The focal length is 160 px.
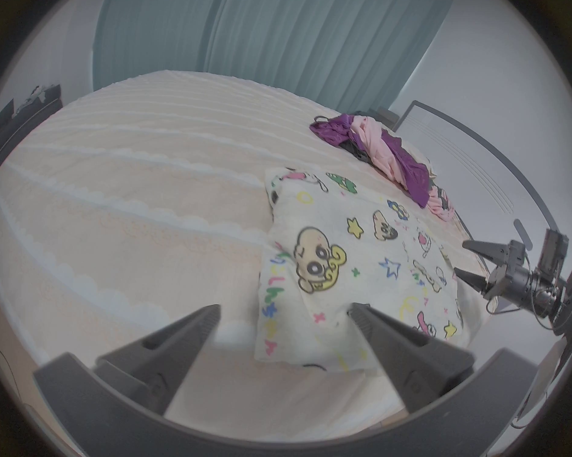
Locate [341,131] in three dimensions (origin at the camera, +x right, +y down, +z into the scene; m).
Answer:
(0.143, -0.250, 0.356)

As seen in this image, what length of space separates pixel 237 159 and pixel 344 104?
167.6 cm

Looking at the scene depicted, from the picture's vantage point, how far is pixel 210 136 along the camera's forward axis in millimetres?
210

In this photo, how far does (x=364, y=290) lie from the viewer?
0.10 m

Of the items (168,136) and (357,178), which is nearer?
(168,136)

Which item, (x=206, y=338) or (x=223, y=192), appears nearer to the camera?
(x=206, y=338)

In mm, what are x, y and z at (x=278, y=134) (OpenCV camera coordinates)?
(-16, -191, 292)

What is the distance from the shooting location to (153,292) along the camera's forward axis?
0.243 ft

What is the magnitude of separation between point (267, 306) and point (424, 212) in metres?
0.52

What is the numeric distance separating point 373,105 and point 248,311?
1991 mm

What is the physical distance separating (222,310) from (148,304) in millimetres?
47

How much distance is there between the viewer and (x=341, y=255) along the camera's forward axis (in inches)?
4.29

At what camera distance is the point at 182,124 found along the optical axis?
0.694 feet

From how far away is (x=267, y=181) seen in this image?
0.17 metres

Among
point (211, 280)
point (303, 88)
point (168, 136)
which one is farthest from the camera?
point (303, 88)

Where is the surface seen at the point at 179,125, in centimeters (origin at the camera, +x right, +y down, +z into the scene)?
(-18.2, -17.7, 20.7)

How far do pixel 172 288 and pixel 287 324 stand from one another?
74 mm

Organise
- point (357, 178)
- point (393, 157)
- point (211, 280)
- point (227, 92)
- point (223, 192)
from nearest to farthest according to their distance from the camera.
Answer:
point (211, 280)
point (223, 192)
point (357, 178)
point (393, 157)
point (227, 92)

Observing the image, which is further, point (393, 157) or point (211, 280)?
point (393, 157)

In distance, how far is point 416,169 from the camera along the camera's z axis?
379 millimetres

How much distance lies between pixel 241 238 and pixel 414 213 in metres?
0.41

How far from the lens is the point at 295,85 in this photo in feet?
3.56

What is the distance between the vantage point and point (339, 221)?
0.414 ft
